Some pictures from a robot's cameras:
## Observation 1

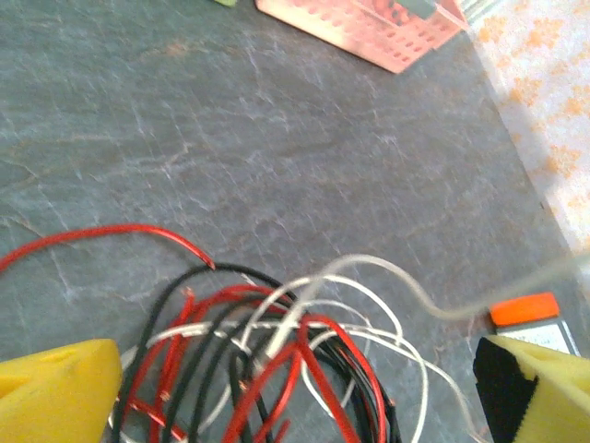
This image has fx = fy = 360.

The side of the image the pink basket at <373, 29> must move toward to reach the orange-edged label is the right.
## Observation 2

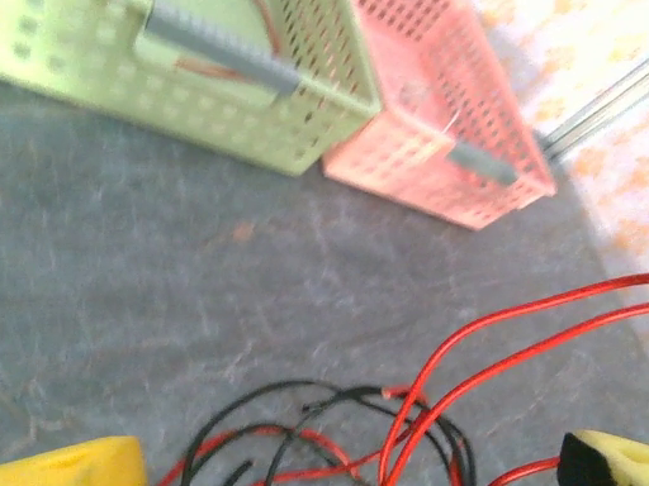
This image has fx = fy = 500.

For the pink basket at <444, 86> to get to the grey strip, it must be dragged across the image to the left.
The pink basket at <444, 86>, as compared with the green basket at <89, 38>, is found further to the right in the image.
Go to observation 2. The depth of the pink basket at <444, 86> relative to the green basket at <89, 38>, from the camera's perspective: farther.
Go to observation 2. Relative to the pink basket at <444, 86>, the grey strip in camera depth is closer.
